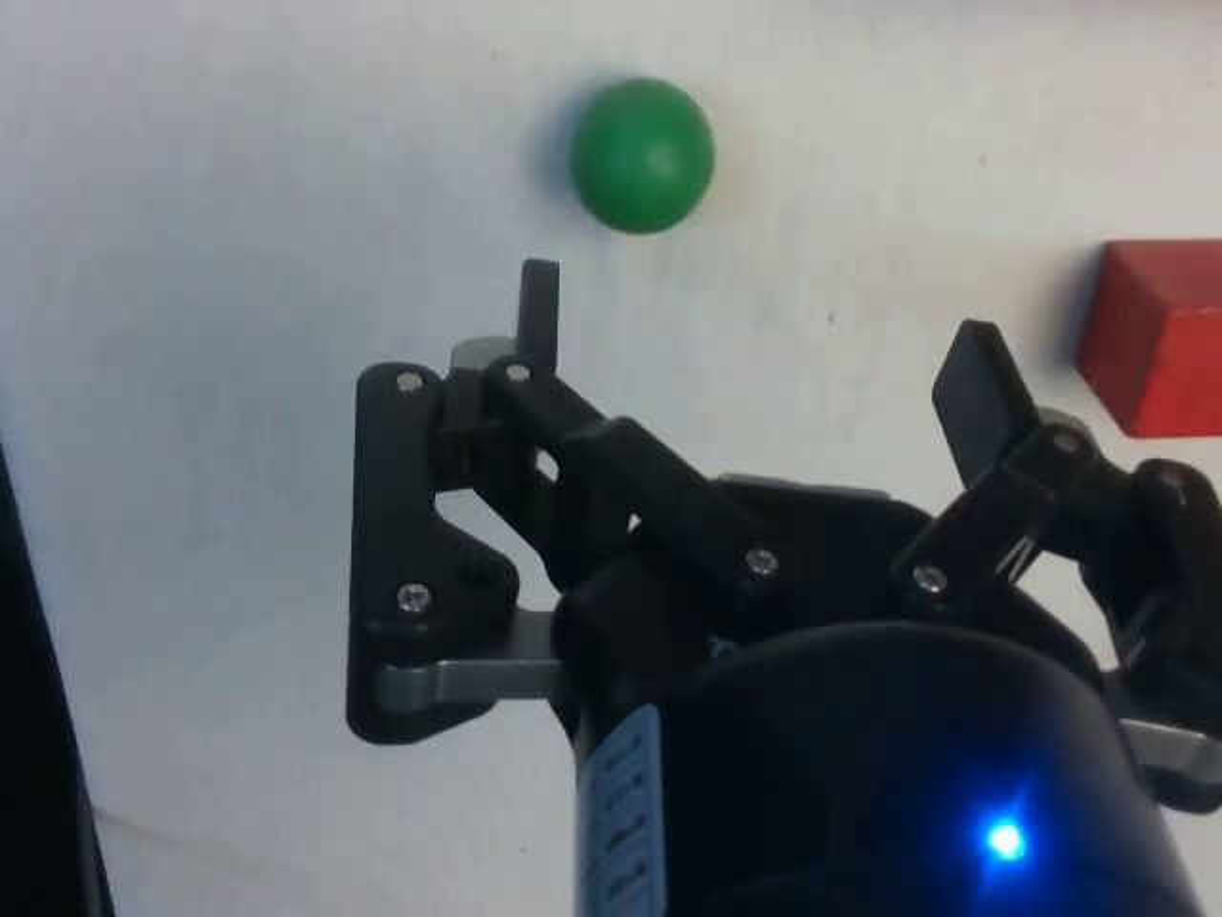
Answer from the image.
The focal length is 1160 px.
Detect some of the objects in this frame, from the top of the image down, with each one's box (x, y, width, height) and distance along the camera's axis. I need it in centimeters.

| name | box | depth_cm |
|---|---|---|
| green ball | [569, 78, 145, 155] | 33.0 |
| red block | [1077, 241, 145, 196] | 37.0 |

